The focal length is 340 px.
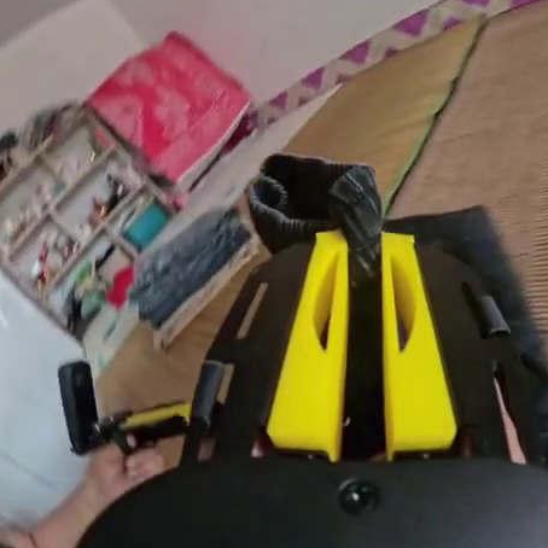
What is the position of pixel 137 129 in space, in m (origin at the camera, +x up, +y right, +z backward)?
(1.279, -1.341, -2.983)

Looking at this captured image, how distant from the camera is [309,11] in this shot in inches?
84.64

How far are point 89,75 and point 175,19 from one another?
3.703 ft

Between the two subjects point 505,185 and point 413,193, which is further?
point 413,193

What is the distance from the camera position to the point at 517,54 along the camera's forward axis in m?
0.836

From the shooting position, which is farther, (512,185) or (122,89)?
(122,89)

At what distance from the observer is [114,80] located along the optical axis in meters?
2.877

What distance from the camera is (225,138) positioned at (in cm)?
324.1

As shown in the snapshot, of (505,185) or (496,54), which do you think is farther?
(496,54)

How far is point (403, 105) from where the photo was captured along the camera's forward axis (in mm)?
1164

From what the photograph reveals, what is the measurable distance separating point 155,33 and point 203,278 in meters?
3.573

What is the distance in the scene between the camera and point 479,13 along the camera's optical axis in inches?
55.52

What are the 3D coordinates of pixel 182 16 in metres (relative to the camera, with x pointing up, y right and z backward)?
(2.470, -1.073, -2.834)

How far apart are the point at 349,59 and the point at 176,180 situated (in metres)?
1.850

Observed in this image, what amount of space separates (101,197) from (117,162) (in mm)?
378

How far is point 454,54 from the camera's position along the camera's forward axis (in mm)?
1217

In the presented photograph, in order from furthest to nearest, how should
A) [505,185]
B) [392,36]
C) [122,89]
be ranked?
[122,89] > [392,36] > [505,185]

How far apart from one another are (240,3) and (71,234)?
2539mm

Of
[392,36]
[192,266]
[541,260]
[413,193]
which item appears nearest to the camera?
[541,260]

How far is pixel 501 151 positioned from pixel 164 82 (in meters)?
3.335

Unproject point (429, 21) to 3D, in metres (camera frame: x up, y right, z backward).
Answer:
(1.639, 0.912, -1.665)

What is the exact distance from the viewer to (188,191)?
10.668 feet

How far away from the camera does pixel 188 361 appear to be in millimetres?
943
